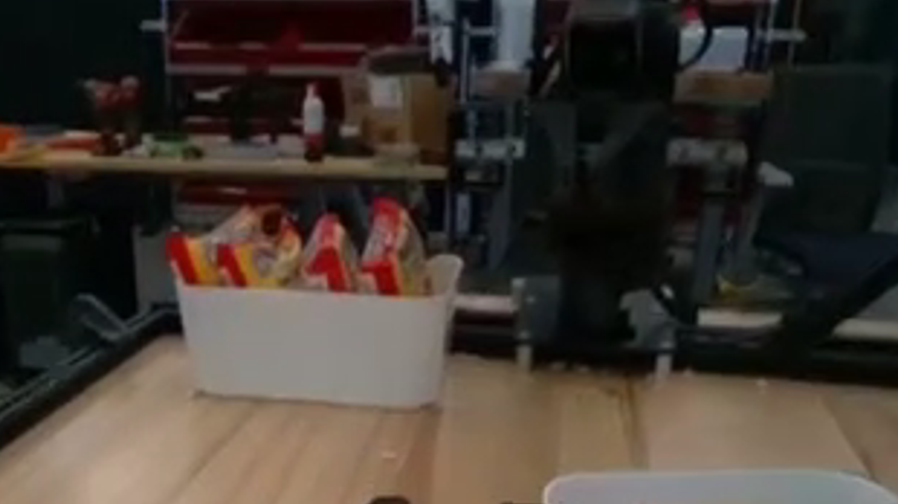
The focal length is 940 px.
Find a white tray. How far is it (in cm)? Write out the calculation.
Location: (299, 346)
Edges: (193, 357), (446, 329)
Apparent span = √((446 − 193)² + (357 − 329)²) = 255 px
True span ≈ 18.1 cm
Depth = focal length × true span ÷ apparent span = 940 × 18.1 ÷ 255 = 66.7 cm
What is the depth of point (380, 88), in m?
2.596
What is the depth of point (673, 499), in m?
0.373
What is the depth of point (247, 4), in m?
3.347
